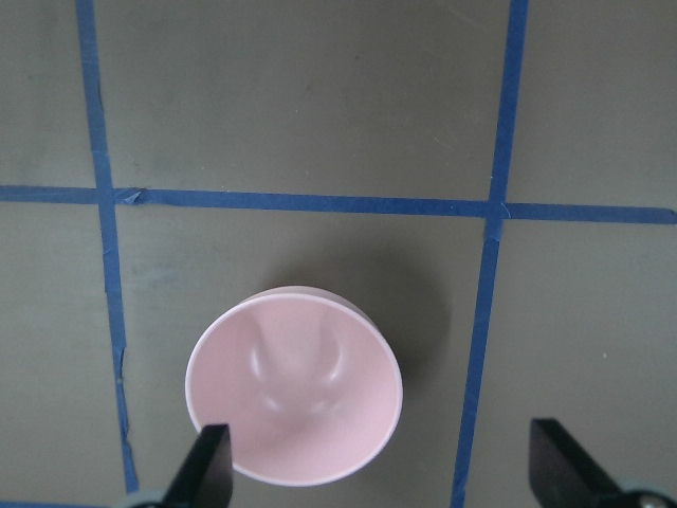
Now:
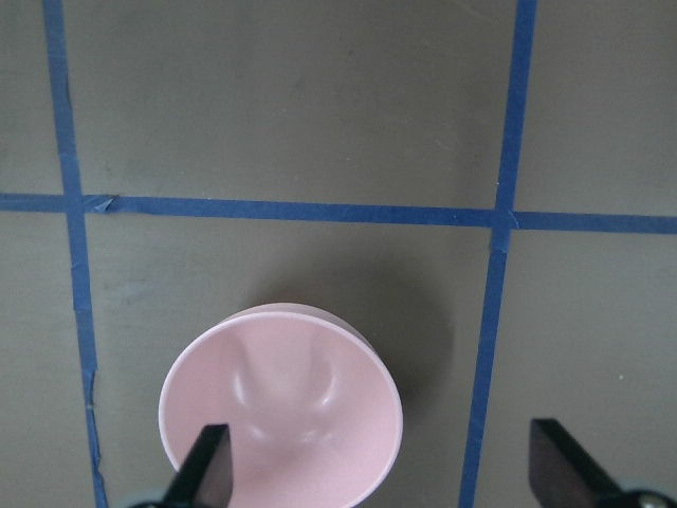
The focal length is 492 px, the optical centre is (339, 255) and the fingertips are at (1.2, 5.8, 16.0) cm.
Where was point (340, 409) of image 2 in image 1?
[347, 383]
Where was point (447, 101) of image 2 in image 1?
[445, 102]
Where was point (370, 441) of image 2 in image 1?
[373, 411]
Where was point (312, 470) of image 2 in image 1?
[321, 437]
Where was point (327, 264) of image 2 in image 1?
[335, 250]
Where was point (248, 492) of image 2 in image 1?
[263, 458]
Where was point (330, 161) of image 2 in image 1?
[338, 157]
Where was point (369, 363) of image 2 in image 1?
[373, 341]
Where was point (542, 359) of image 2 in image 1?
[531, 338]
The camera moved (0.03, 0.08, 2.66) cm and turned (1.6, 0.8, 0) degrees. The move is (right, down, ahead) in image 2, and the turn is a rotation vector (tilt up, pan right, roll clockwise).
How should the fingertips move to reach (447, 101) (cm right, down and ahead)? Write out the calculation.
In image 1: (445, 102)
Lens distortion: small
With the camera's turn undone = (445, 102) rotated by (-1.6, -0.8, 0) degrees = (437, 117)
Parallax in y = 117 − 101 = 16 px
Pixels from centre = 117 − 255 = -138 px
Depth = (focal length × move down − pixels from centre × move ahead) / parallax = (492 × 0.08 − (-138) × 2.66) / 16 = (39.36 − (-367.08)) / 16 = 406.44 / 16 = 25.4 cm
Right of the camera = (x − centre x) × depth / focal length = (447 − 339) × 25.4 / 492 = 5.6 cm
Down from the camera = (y − centre y) × depth / focal length = (101 − 255) × 25.4 / 492 = -8.0 cm
From the fingertips = (right, down, depth) − fingertips = (5.6, -8.0, 25.4) − (1.2, 5.8, 16.0) = (4.4, -13.8, 9.4) cm
Would closing now pinch that exact spot? no
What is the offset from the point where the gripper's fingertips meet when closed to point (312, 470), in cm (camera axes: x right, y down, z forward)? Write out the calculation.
In image 1: (321, 437)
Lens distortion: small
With the camera's turn undone = (321, 437) rotated by (-1.6, -0.8, 0) degrees = (314, 453)
Parallax in y = 453 − 470 = -17 px
Pixels from centre = 453 − 255 = 198 px
Depth = (focal length × move down − pixels from centre × move ahead) / parallax = (492 × 0.08 − 198 × 2.66) / (-17) = (39.36 − 526.68) / (-17) = -487.32 / (-17) = 28.7 cm
Right of the camera = (x − centre x) × depth / focal length = (312 − 339) × 28.7 / 492 = -1.6 cm
Down from the camera = (y − centre y) × depth / focal length = (470 − 255) × 28.7 / 492 = 12.5 cm
From the fingertips = (right, down, depth) − fingertips = (-1.6, 12.5, 28.7) − (1.2, 5.8, 16.0) = (-2.8, 6.7, 12.7) cm
Would closing now pinch that exact spot? no
